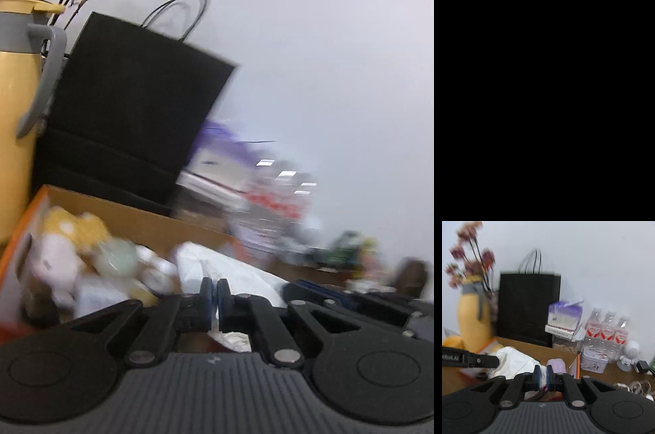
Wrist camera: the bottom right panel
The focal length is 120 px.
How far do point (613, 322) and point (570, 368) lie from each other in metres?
0.256

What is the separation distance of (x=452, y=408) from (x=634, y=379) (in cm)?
56.1

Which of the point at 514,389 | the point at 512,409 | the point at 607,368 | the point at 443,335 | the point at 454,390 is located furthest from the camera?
the point at 443,335

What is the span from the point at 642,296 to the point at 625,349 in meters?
0.237

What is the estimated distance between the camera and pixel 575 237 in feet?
1.292

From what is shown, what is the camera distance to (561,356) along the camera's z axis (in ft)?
1.363

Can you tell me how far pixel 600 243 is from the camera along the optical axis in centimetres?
37.3

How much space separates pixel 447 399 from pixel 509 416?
1.56 inches

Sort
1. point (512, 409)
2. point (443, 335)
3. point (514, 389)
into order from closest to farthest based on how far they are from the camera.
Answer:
point (512, 409) → point (514, 389) → point (443, 335)

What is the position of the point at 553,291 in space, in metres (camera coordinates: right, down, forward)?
(0.019, -0.123, 0.407)

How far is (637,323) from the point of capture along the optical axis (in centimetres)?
42.8

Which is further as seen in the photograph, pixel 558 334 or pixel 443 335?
pixel 443 335

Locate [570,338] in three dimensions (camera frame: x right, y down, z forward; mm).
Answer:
(70, 34, 380)

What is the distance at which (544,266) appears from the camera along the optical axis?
480mm

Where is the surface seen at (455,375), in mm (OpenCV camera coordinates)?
(-323, 159, 309)

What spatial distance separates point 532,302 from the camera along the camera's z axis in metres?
0.440

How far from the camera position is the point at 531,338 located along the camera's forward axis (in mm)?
490

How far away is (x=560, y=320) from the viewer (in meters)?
0.388

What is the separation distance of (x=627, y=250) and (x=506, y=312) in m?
0.579

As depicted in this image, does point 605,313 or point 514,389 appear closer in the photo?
point 514,389

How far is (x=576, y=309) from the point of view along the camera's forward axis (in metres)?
0.393

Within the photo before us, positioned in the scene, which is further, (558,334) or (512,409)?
(558,334)

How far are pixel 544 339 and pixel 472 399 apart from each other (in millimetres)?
423
